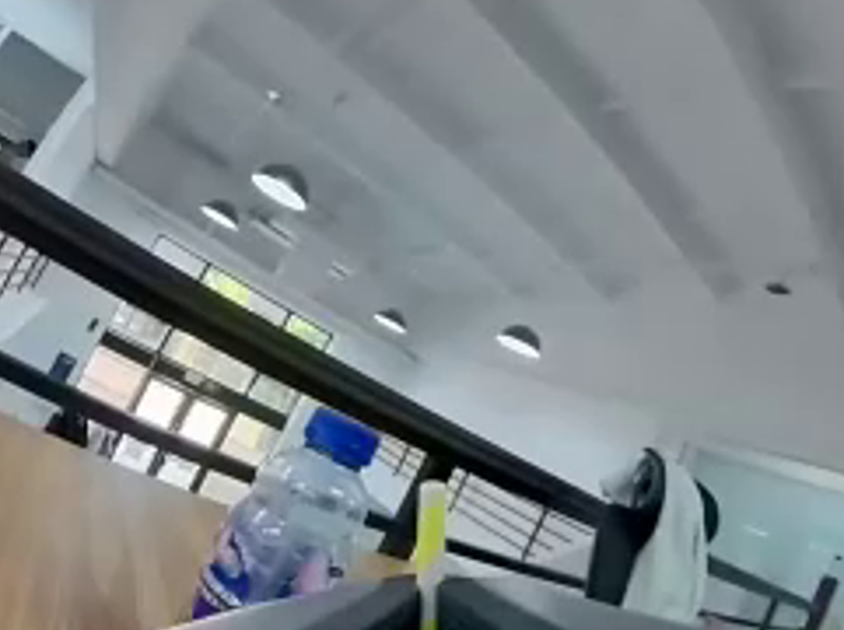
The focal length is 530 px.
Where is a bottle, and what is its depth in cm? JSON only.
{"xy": [288, 540], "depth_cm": 24.4}
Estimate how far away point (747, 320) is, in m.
5.38
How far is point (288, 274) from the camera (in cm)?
804.9
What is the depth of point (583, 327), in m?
6.93
